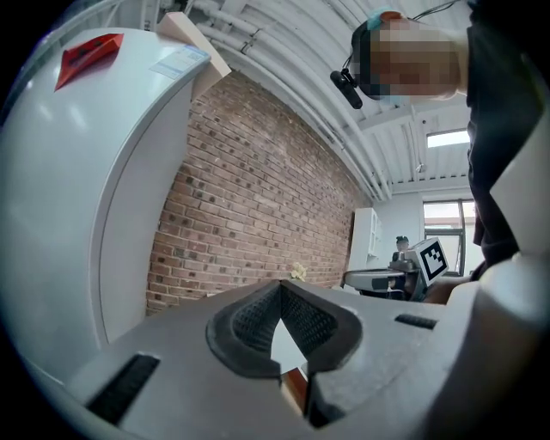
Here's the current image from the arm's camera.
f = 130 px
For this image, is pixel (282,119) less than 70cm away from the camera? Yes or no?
No.
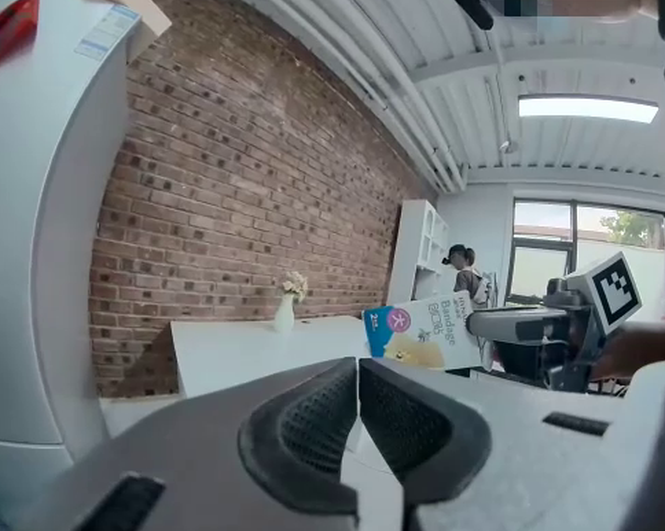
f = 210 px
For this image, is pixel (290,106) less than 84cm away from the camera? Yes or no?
No.
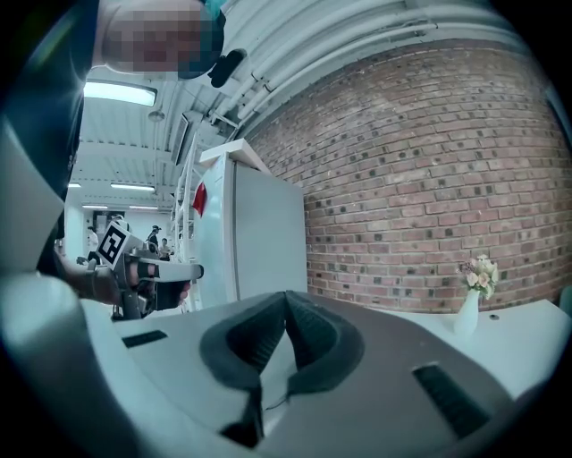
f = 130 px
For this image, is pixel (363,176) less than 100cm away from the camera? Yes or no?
Yes.
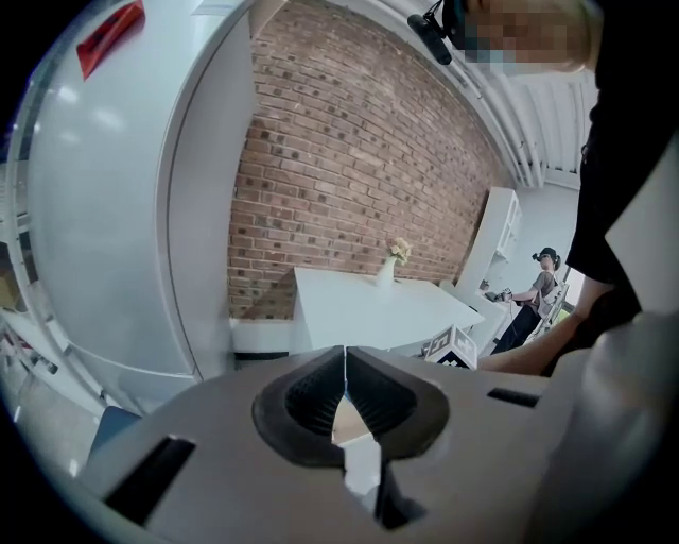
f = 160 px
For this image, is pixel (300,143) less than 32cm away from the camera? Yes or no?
No.
